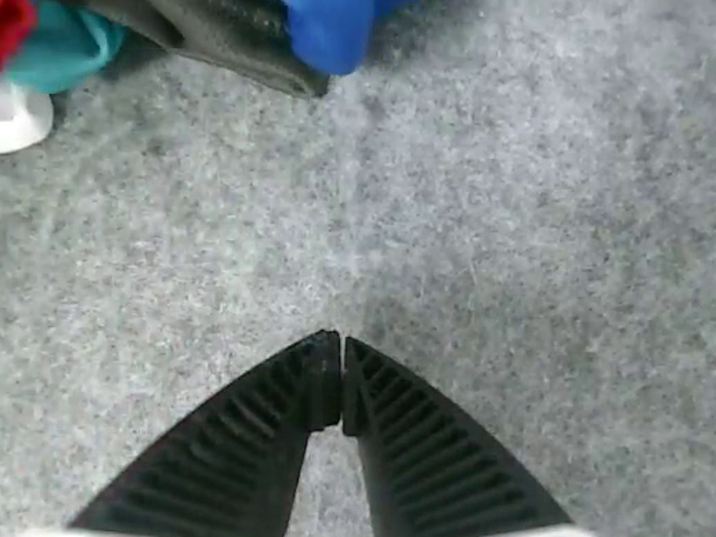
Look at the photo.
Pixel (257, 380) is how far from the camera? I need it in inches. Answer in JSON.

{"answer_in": 4.4}

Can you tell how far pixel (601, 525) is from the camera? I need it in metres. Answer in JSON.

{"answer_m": 0.130}

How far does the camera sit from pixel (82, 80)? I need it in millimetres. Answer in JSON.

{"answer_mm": 152}

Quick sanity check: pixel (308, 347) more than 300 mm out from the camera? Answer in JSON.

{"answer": false}

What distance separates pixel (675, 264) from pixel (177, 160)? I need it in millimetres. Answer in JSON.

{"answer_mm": 114}

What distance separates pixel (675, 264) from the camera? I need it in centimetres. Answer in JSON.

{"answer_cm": 13.2}

